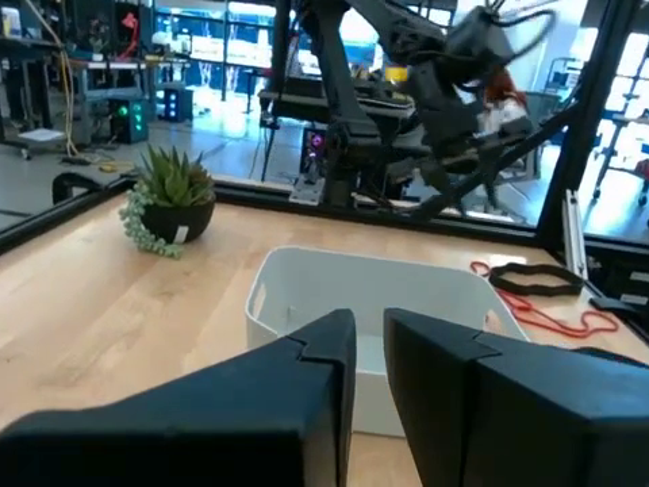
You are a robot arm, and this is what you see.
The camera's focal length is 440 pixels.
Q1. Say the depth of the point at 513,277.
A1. 616 mm from the camera.

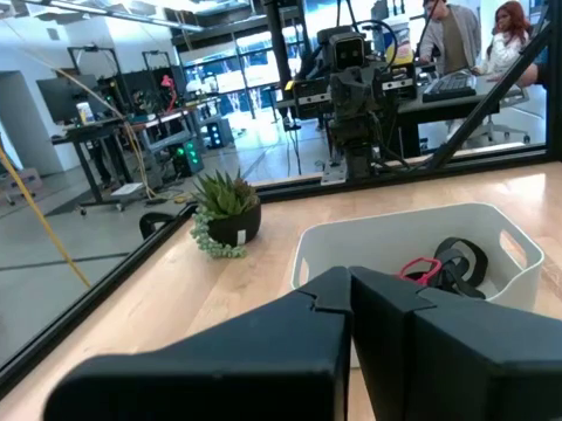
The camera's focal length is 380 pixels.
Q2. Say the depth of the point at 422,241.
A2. 398 mm from the camera.

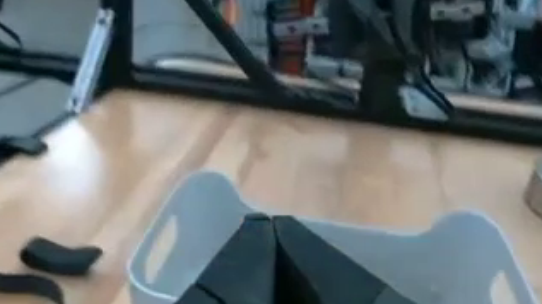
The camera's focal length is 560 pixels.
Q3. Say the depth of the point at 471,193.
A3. 562 mm from the camera.

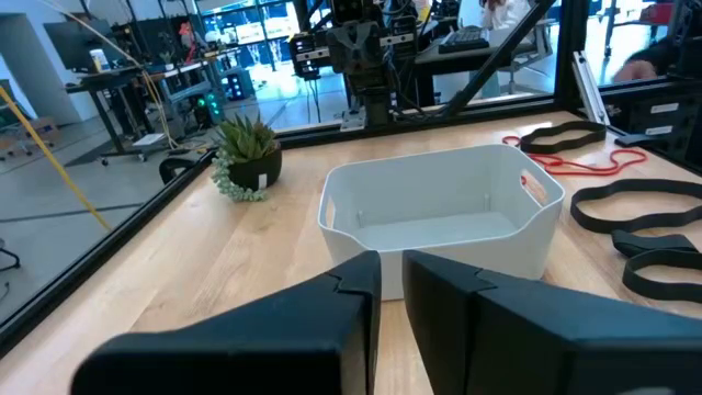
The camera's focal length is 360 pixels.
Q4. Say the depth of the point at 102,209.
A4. 2892 mm from the camera.

